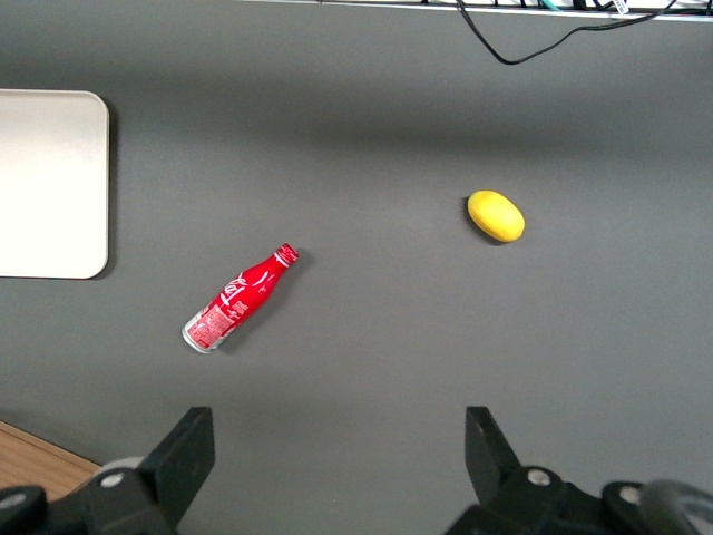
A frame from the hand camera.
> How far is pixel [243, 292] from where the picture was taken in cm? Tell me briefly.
Around 55.6 cm.
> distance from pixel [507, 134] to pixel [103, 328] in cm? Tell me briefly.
Around 61.0 cm, point to point.
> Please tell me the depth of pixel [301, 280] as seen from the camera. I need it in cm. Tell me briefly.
It's 60.5 cm away.
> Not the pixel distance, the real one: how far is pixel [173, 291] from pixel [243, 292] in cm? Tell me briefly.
12.1 cm or so.
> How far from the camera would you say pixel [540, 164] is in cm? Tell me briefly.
Somewhere near 59.7 cm.
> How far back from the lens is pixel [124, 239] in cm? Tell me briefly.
60.2 cm.
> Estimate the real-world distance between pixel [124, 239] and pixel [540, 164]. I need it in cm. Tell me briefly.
Somewhere around 57.2 cm.
